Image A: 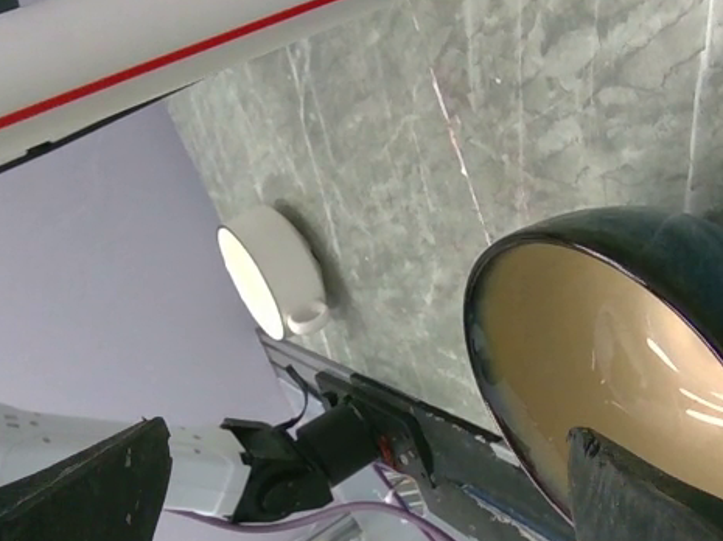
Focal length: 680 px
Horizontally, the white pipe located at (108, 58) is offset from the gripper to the left.
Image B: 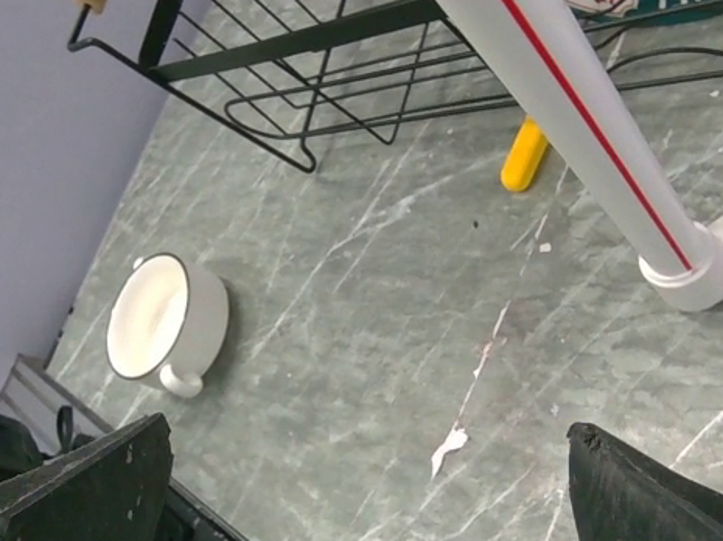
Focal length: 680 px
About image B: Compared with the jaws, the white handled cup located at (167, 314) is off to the left.
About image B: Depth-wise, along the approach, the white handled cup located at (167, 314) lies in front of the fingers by 29.1 cm.
